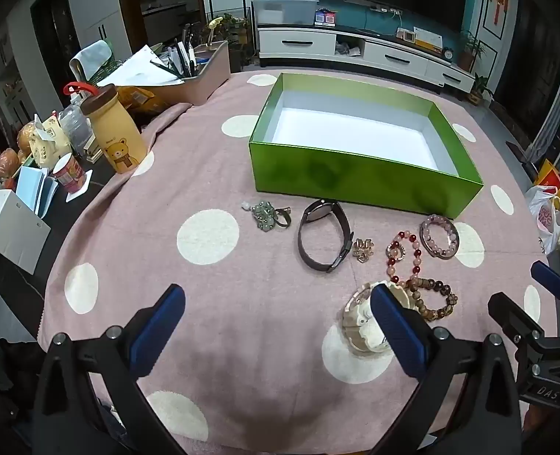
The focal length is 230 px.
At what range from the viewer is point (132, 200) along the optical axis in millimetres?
263

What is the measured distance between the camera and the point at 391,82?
18.52 inches

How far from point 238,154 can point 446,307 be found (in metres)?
0.329

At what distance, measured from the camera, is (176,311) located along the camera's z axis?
9.5cm

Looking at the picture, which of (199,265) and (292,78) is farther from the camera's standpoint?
(292,78)

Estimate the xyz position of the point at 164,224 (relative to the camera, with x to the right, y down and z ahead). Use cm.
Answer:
(-13.9, -0.3, 24.7)

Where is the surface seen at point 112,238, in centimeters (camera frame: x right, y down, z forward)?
(-21.6, 1.7, 23.3)

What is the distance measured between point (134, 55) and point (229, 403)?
2.121 feet

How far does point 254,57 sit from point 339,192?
1.917 m

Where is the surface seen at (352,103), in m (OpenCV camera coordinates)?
(0.127, -0.213, 0.333)

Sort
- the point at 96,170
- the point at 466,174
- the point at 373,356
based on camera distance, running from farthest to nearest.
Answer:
1. the point at 96,170
2. the point at 466,174
3. the point at 373,356

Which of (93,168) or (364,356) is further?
(93,168)

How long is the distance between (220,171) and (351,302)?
227 millimetres

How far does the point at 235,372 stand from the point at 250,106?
16.31 inches

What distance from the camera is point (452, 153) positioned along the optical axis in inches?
9.69

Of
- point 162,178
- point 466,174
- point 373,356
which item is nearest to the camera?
point 373,356

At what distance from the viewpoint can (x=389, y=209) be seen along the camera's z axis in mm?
254

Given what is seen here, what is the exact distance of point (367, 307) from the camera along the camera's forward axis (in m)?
0.161

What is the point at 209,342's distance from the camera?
181mm

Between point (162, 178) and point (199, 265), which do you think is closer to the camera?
point (199, 265)

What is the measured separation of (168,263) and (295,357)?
0.525 ft

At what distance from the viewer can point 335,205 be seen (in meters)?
0.232

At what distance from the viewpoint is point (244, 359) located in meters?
0.173
